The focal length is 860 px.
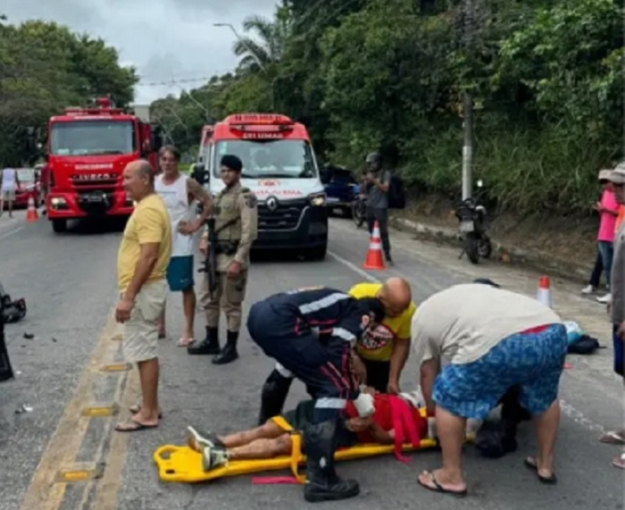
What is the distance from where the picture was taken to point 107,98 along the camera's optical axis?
23047mm

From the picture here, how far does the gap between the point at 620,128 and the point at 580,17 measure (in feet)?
5.57

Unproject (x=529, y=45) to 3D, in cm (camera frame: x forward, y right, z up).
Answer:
(1440, 363, 350)

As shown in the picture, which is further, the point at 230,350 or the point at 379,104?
the point at 379,104

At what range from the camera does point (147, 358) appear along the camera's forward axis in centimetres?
554

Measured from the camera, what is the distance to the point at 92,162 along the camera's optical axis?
743 inches

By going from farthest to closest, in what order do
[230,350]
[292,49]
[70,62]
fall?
1. [70,62]
2. [292,49]
3. [230,350]

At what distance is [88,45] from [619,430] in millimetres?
77486

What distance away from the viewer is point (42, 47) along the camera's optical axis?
205 ft

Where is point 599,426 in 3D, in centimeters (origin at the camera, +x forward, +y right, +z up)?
(566, 189, -113)

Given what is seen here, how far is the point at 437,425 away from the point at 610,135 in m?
9.91

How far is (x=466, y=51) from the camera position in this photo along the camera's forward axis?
58.5 ft

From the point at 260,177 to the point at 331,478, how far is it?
10163mm

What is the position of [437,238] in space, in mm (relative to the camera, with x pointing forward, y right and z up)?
(18750, 2738, 370)

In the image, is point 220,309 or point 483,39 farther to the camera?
point 483,39

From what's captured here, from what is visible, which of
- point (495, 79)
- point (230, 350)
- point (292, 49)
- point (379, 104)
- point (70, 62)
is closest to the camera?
point (230, 350)

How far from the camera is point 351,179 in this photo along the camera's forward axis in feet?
81.9

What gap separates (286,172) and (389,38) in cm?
833

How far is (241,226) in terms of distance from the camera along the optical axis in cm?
741

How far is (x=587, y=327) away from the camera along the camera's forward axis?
8.92m

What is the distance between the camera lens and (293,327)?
4.60 meters

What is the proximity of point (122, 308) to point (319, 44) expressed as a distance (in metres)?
23.4

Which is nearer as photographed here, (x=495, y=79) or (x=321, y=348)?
(x=321, y=348)
